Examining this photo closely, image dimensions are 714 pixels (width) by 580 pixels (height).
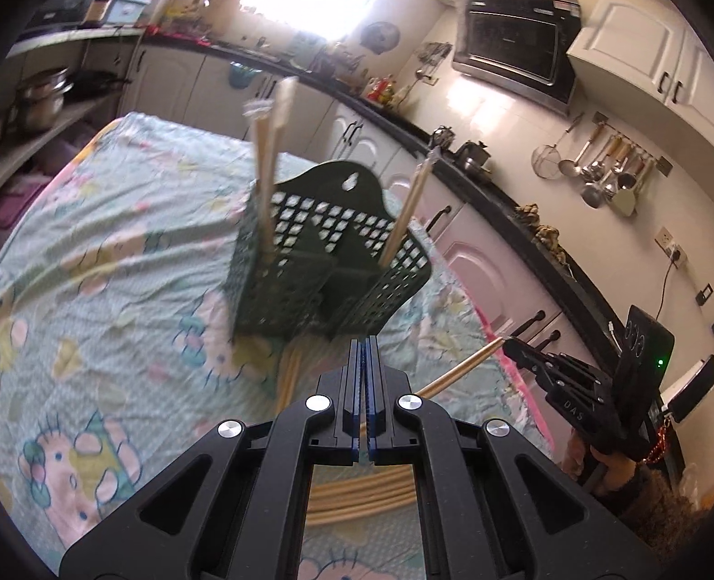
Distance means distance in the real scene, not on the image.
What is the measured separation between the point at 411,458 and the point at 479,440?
0.02 metres

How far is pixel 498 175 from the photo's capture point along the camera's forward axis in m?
1.14

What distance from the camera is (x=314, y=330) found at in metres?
0.28

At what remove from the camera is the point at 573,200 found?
2.777 feet

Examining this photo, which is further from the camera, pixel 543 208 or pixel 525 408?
pixel 543 208

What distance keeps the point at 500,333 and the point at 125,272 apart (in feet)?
2.27

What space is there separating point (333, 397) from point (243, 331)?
176 millimetres

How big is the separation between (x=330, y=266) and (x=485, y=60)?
166.0 cm

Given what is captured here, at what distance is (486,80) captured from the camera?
1.12 metres

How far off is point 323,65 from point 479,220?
1.75 meters

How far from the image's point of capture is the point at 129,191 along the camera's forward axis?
0.26 m

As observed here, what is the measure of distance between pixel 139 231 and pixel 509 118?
1.54 metres

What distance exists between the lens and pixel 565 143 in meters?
0.84

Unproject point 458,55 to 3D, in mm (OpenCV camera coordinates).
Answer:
(627, -1436, 1179)

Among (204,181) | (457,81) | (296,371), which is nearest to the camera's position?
(296,371)

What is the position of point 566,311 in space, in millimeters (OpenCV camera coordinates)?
(429, 48, 456)

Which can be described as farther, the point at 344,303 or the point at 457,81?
the point at 457,81

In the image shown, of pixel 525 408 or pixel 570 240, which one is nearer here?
pixel 525 408

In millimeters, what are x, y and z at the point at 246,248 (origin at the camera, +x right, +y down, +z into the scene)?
(-82, -31, 196)

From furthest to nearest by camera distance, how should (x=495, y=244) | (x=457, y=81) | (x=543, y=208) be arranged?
(x=457, y=81)
(x=543, y=208)
(x=495, y=244)

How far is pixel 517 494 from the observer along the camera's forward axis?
0.04 meters

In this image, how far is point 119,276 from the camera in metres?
0.20

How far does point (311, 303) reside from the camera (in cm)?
24.0
